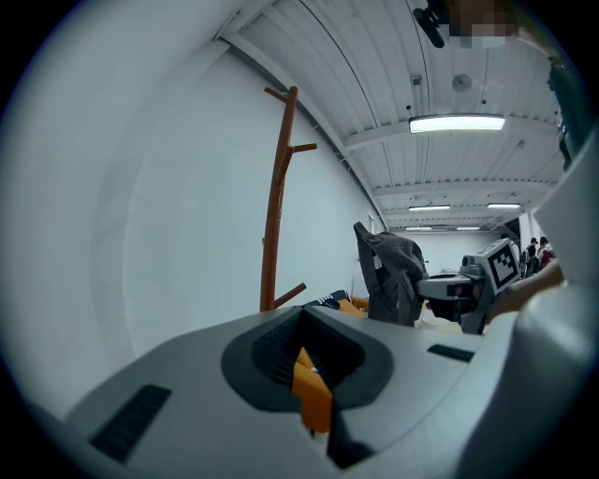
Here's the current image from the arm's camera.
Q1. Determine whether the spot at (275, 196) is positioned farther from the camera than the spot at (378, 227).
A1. No

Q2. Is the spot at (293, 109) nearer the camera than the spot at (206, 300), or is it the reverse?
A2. The spot at (293, 109)

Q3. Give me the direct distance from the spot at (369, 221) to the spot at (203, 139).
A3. 327.6 cm

